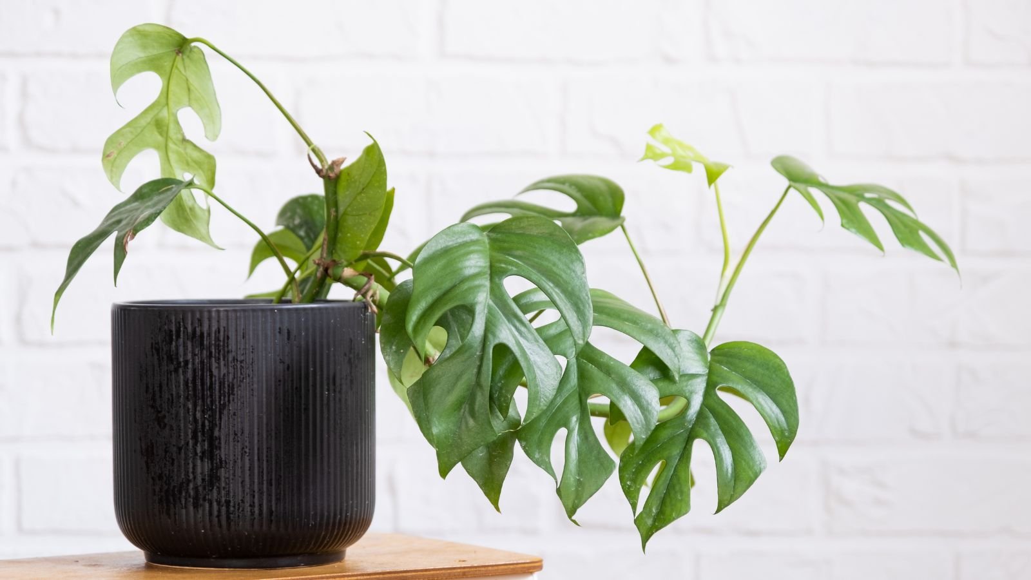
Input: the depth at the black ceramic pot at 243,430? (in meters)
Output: around 0.959 m
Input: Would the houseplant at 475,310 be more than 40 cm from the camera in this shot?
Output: yep
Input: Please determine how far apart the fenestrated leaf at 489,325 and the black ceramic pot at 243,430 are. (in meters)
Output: around 0.146 m
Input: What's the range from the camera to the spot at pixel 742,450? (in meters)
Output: around 1.007 m
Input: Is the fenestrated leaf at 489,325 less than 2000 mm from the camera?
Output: yep
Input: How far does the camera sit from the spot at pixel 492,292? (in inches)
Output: around 36.9 in
